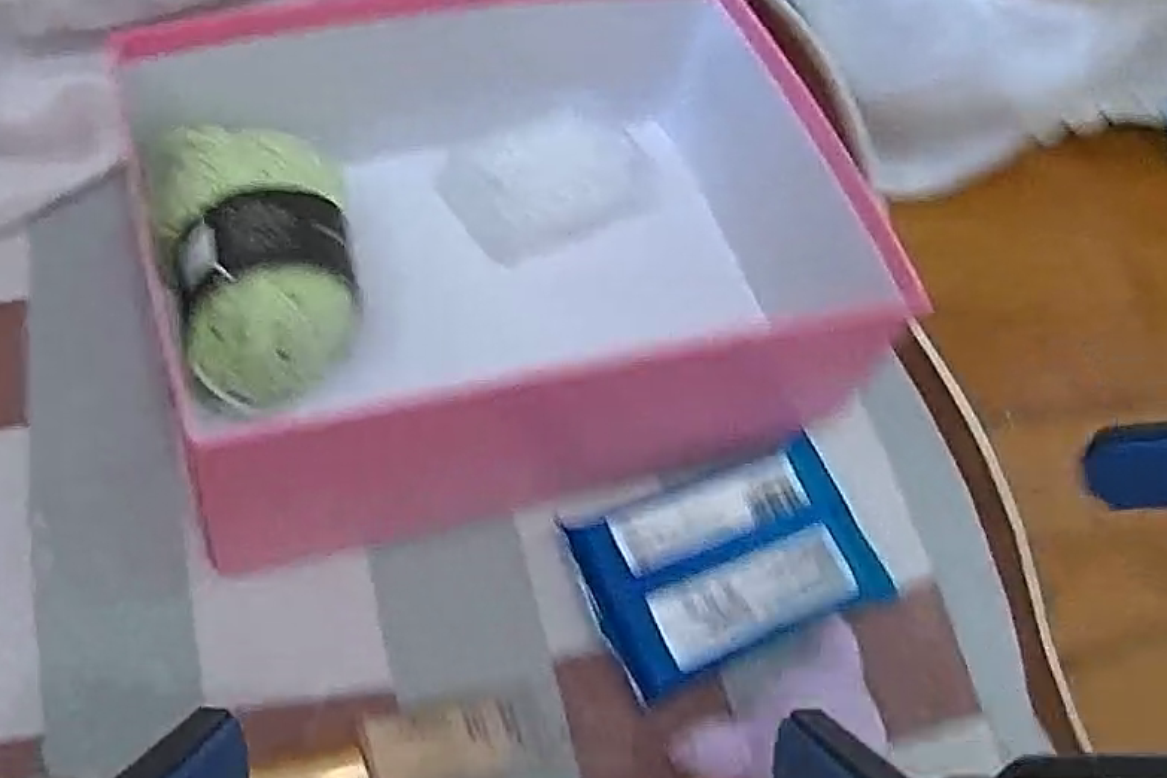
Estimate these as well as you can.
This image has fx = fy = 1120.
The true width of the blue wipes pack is 0.072 m.
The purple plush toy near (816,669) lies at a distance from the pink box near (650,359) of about 0.151 m.
